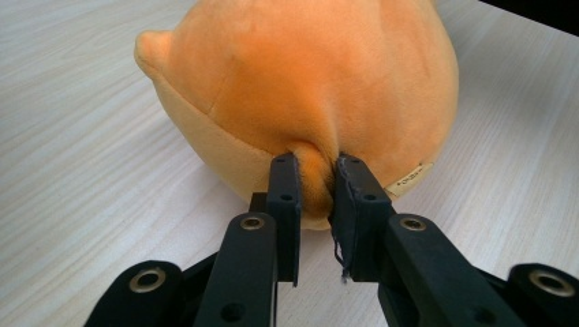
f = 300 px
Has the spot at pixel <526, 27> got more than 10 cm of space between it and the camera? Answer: Yes.
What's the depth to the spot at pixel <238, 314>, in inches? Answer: About 1.9 in.
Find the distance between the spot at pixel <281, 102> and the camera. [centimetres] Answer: About 9.3 cm.
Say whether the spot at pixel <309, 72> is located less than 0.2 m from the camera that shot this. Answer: Yes.
